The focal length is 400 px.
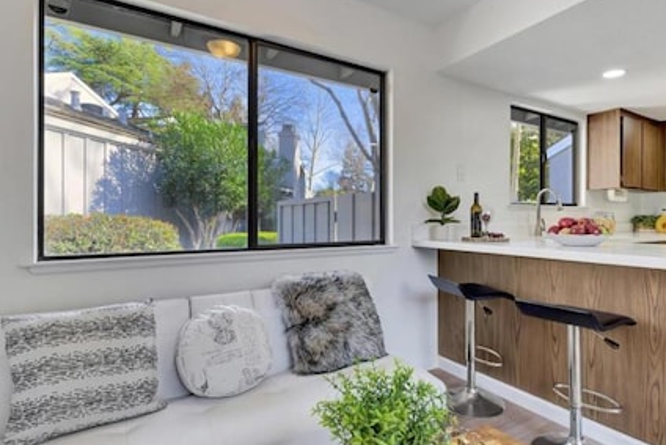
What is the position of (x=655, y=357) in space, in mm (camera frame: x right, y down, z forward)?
(1515, 633, 1739)

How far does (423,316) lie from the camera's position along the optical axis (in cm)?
299

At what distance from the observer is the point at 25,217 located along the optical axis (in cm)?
187

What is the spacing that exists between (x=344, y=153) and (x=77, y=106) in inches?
58.5

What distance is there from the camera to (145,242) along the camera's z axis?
2.17 metres

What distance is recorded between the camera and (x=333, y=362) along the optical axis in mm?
2012

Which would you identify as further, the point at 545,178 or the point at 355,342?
the point at 545,178

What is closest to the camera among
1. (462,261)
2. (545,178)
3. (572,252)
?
(572,252)

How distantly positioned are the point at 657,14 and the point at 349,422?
8.04 ft

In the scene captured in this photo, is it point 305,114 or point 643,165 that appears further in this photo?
point 643,165

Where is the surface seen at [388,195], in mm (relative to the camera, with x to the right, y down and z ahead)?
(414, -193, 2853)

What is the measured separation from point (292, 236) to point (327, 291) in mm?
520

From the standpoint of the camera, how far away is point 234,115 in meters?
2.38

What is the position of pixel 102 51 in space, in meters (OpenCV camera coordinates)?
(-1.11, -0.84, 2.09)

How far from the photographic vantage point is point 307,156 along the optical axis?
2.64m

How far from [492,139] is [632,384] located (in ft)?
6.88

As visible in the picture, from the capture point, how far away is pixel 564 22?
6.74ft

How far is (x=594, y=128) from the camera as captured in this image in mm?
3875

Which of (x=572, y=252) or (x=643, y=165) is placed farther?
(x=643, y=165)

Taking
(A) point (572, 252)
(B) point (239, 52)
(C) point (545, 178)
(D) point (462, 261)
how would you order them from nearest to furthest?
1. (A) point (572, 252)
2. (B) point (239, 52)
3. (D) point (462, 261)
4. (C) point (545, 178)

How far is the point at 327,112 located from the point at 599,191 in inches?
126

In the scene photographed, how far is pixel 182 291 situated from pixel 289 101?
1285 millimetres

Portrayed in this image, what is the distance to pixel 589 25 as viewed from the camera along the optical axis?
2061mm
